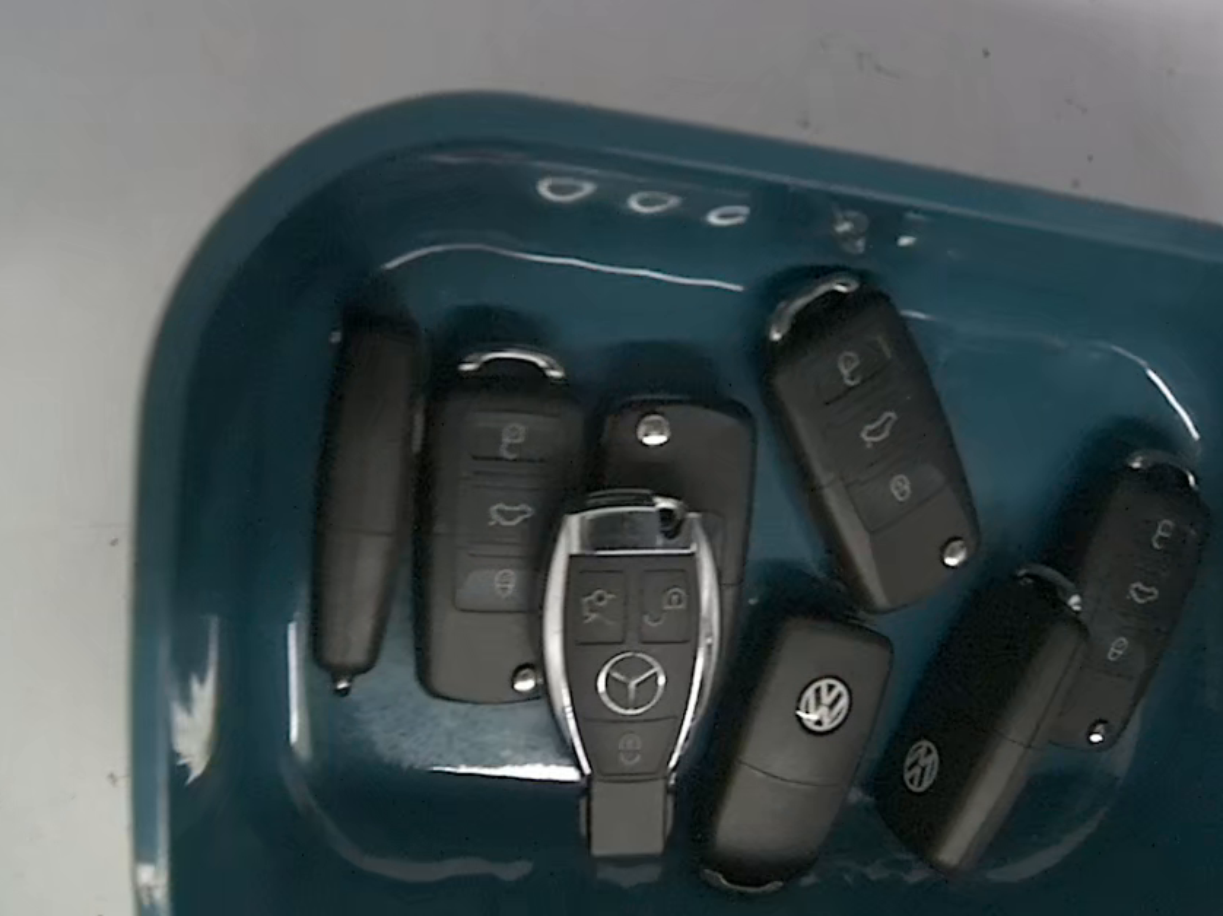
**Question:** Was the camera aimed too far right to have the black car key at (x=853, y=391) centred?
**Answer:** no

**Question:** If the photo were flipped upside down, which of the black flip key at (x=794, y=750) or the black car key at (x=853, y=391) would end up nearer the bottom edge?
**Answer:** the black car key

